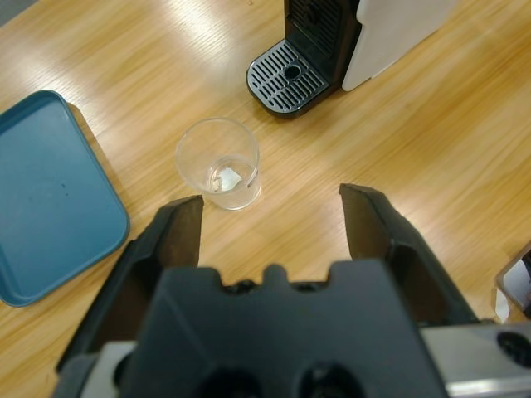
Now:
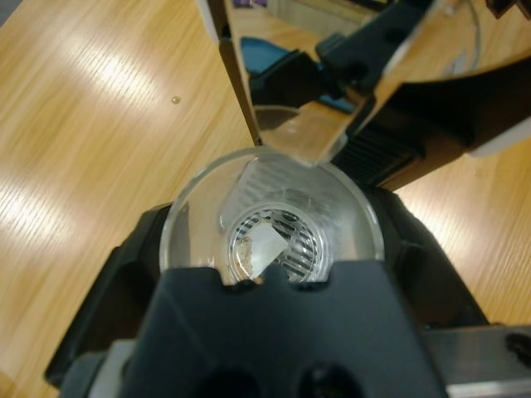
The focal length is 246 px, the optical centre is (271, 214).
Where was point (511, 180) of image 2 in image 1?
[426, 116]
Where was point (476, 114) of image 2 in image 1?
out of view
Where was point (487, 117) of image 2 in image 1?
out of view
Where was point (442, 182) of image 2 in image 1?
[383, 102]
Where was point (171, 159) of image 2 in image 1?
[234, 32]
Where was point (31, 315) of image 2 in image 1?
[120, 84]
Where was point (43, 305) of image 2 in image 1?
[130, 81]
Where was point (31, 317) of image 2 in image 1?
[120, 85]
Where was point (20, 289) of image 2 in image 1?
[119, 69]
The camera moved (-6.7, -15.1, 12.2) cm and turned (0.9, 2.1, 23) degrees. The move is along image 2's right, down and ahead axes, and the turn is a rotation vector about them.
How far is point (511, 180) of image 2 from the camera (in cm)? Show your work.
Same point in image 1: (426, 116)
Lens distortion: small
Corrected for the turn = (426, 116) rotated by (-0.9, -2.1, -23) degrees = (365, 73)
Parallax in x = 365 − 511 = -146 px
Pixels from centre = 365 − 271 = 94 px
Depth = (focal length × move right − pixels from centre × move ahead) ÷ parallax = (246 × (-6.7) − 94 × 12.2) ÷ (-146) = (-1648.2 − 1146.8) ÷ (-146) = -2795 ÷ (-146) = 19.1 cm
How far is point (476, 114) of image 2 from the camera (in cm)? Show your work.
Same point in image 1: out of view, so can't triangulate
Depth by eye ≈ 6.1 cm
